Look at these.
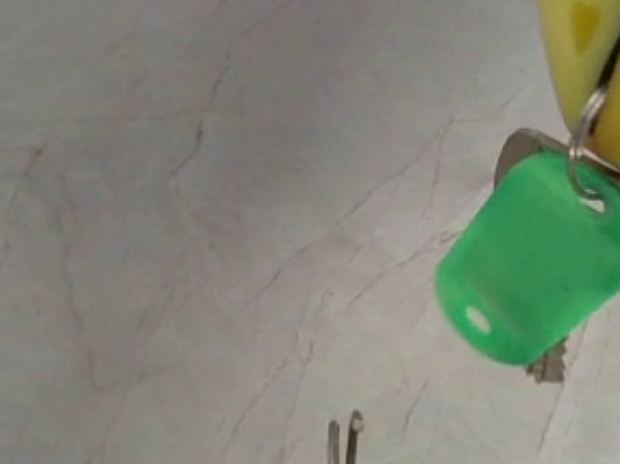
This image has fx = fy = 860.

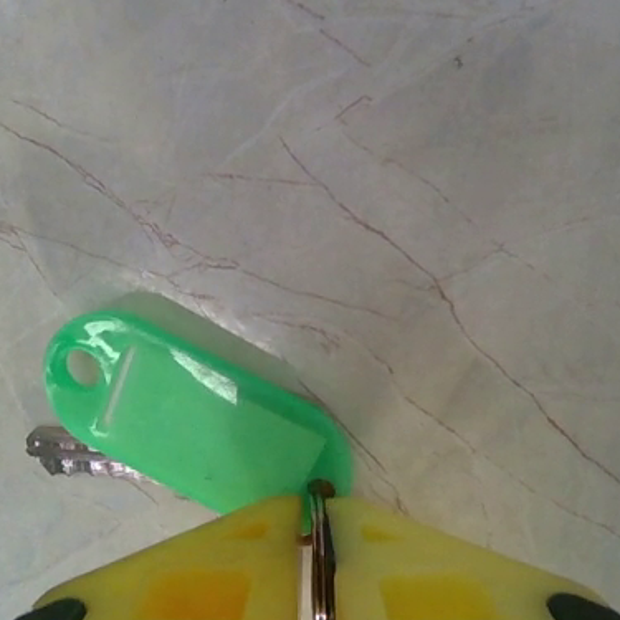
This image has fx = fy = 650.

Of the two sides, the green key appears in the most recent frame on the left.
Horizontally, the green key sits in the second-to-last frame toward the right.
